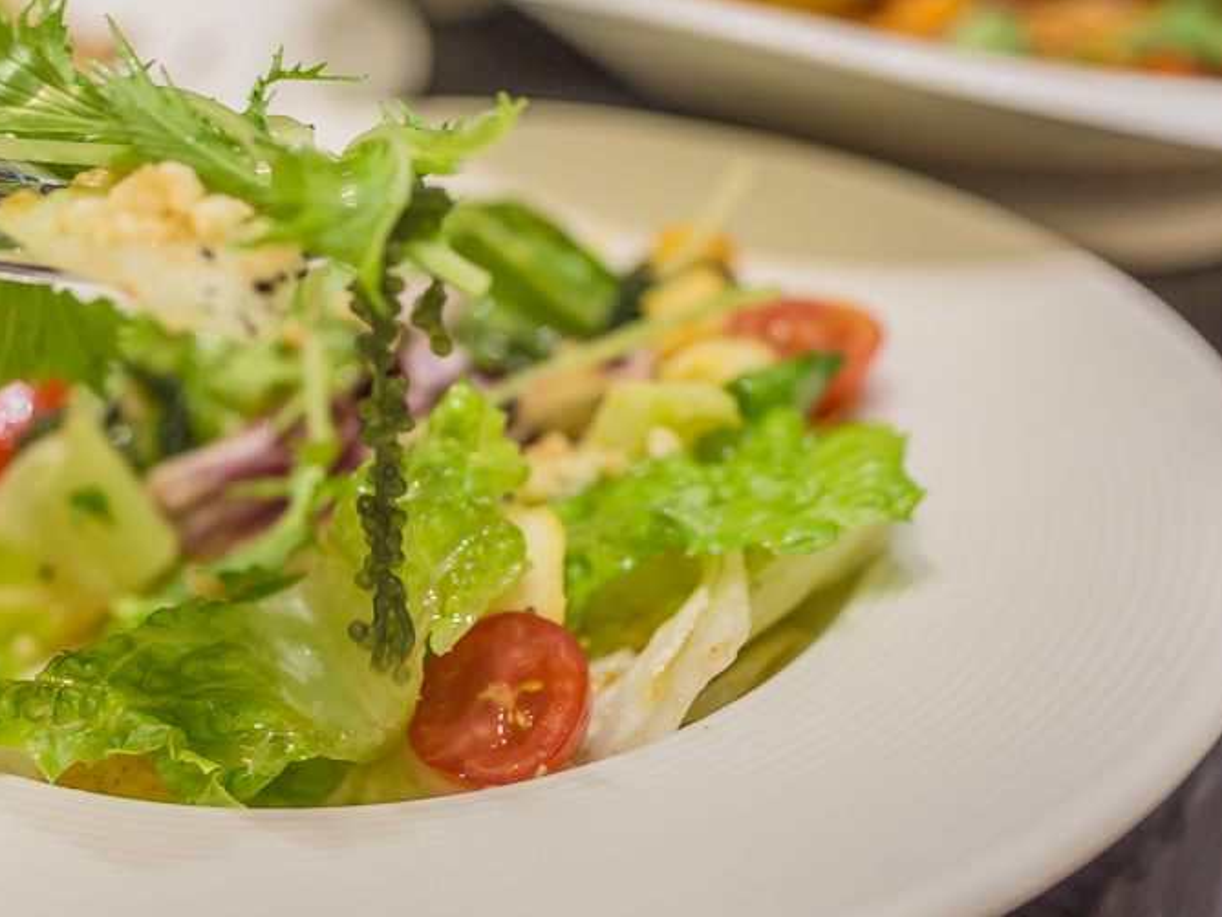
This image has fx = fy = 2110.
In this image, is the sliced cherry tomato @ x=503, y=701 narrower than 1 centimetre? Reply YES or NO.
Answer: NO
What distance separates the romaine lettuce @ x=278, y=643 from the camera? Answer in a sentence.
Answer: The camera's distance to the romaine lettuce @ x=278, y=643 comes out to 28.4 centimetres.
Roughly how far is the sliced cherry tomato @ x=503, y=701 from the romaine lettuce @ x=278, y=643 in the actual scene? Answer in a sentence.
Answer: From the sliced cherry tomato @ x=503, y=701 to the romaine lettuce @ x=278, y=643 it is 3.1 centimetres.
